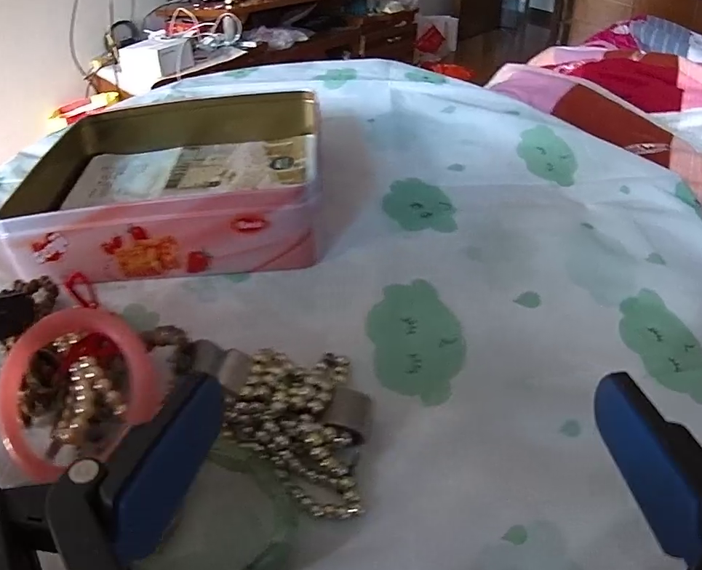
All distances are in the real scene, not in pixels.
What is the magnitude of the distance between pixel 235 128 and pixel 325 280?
0.567 feet

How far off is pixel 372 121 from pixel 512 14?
4.223 m

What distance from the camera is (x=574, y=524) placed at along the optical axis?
118 millimetres

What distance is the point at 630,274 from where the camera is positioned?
0.205 meters

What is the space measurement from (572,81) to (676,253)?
43.0cm

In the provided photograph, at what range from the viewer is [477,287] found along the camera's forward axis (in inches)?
8.34

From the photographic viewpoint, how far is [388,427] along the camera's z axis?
160 millimetres

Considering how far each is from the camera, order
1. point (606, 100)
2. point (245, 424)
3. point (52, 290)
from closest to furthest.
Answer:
point (245, 424) → point (52, 290) → point (606, 100)

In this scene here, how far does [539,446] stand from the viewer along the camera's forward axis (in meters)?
0.144

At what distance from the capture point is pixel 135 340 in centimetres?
16.5

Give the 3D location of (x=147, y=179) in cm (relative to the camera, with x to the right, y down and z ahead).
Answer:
(-15.3, -7.4, 30.0)

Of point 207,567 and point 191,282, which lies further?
point 191,282

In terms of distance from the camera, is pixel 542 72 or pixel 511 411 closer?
pixel 511 411

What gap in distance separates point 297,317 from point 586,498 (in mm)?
144

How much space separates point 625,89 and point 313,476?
788mm

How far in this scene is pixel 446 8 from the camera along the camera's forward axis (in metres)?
2.651

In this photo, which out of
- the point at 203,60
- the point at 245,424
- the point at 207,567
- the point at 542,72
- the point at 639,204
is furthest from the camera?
the point at 203,60

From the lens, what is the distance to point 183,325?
20.1 centimetres

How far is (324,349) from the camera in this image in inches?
7.50

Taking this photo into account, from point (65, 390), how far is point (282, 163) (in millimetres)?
212

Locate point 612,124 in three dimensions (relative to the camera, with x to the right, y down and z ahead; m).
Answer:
(0.327, -0.200, 0.465)

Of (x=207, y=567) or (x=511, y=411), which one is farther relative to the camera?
(x=511, y=411)

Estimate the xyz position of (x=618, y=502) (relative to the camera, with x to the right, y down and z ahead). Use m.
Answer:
(0.089, 0.078, 0.120)
